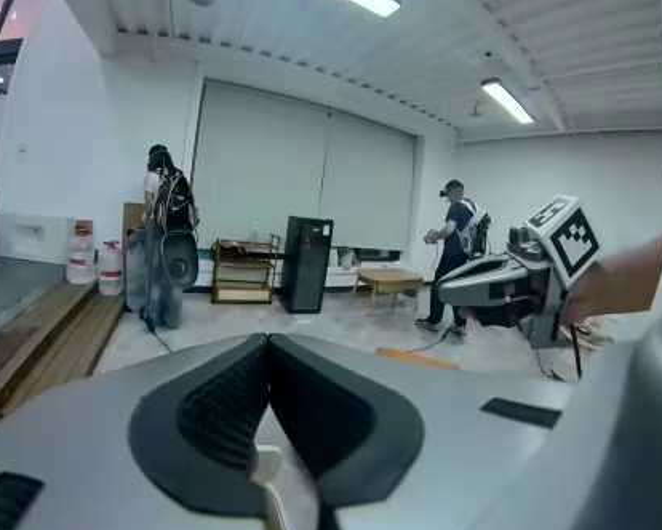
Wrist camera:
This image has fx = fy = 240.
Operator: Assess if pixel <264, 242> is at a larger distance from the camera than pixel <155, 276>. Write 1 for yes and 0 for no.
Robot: 1
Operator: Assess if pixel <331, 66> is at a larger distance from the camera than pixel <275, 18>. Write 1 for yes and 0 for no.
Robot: 1
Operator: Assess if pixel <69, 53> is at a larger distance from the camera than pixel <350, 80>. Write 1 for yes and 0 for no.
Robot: 0
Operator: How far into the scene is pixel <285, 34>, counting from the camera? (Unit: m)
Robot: 1.72 m or so.
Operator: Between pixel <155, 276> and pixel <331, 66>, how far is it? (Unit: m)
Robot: Roughly 3.03 m in a straight line.
